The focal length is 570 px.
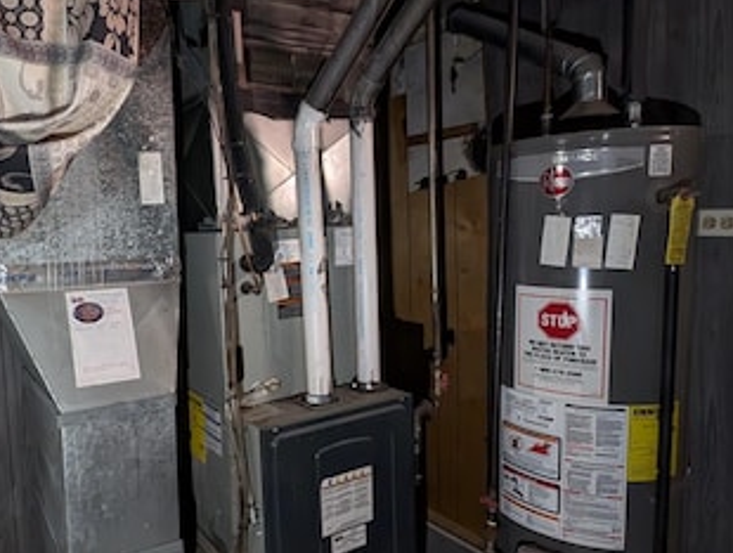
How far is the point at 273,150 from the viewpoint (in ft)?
5.13

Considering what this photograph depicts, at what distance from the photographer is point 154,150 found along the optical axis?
138 centimetres

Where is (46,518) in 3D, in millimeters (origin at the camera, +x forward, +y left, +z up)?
(1500, 933, -704)

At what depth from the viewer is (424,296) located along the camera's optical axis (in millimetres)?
2890

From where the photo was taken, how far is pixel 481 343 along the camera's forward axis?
8.58ft

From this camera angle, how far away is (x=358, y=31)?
1.37 metres

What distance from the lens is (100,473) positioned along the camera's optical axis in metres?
1.32

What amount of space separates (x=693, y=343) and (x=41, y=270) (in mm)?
1920

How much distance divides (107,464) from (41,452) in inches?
11.7

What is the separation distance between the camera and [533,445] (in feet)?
5.85

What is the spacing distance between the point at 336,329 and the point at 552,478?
728 mm

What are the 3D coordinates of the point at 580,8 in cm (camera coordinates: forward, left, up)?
(221, -71, 95)

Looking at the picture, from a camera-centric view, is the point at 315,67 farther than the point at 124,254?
Yes

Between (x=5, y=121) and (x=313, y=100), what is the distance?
2.56 feet

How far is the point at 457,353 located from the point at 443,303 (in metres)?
0.23

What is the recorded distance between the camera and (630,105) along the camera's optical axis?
175 cm

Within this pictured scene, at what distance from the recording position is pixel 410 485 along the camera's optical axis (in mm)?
1735

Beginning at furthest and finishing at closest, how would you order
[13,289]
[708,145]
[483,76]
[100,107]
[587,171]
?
[483,76]
[708,145]
[587,171]
[13,289]
[100,107]

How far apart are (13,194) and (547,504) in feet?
5.33

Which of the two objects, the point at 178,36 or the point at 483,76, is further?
the point at 483,76

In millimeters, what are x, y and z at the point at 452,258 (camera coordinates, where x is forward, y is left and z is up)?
(2684, -341, 79)

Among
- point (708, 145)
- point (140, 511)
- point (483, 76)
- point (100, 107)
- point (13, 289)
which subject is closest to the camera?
point (100, 107)

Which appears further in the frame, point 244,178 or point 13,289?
point 244,178
